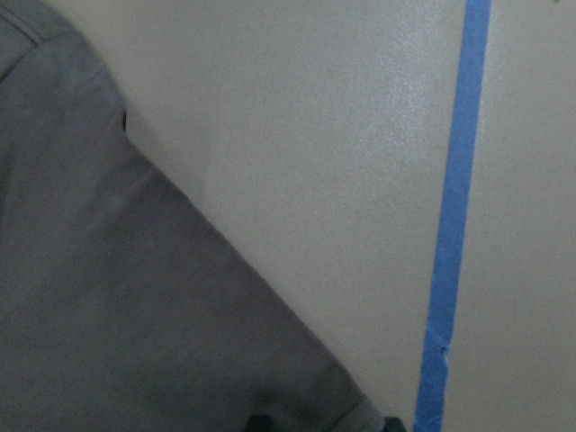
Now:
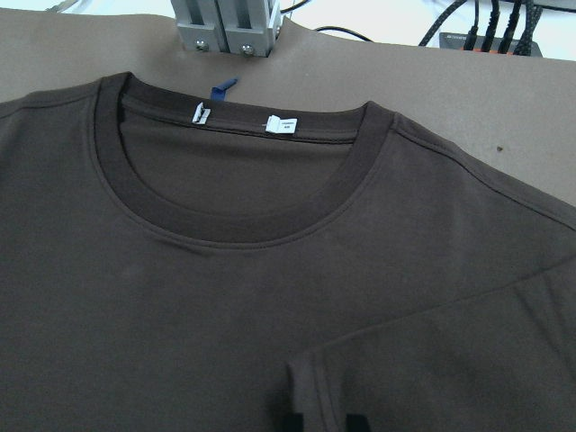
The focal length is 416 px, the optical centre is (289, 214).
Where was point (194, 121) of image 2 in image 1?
out of view
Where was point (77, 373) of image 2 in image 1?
out of view
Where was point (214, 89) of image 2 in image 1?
out of view
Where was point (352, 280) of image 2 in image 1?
out of view
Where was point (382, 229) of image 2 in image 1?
out of view
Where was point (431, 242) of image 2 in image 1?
out of view
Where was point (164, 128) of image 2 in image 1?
out of view
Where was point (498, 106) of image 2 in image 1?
out of view
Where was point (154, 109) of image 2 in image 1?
out of view
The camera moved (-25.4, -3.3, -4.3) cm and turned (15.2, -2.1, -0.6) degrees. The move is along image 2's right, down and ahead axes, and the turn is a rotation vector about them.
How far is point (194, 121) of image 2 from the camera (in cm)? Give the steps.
Match in image 1: out of view, so can't triangulate
Depth by eye ≈ 27.7 cm
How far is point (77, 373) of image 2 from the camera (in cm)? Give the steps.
Match in image 1: out of view, so can't triangulate
Depth by eye ≈ 21.7 cm
